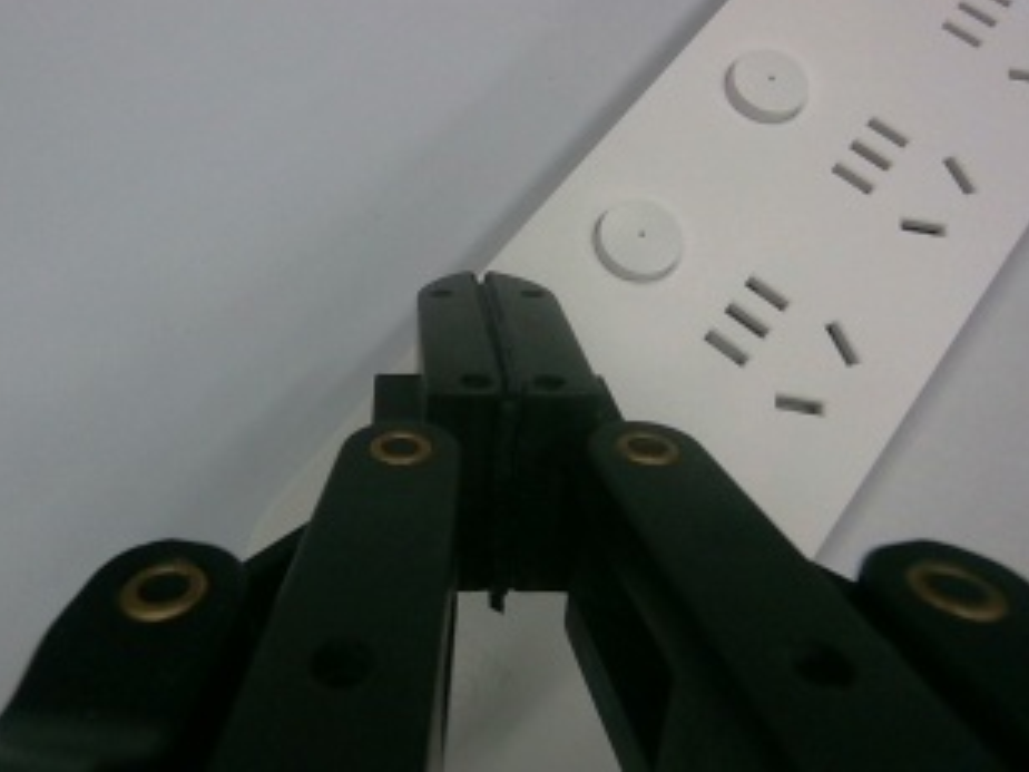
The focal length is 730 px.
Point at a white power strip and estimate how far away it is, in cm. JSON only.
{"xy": [853, 222], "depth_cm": 12.7}
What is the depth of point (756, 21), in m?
0.140
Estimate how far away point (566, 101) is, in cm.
16.9
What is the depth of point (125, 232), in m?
0.158
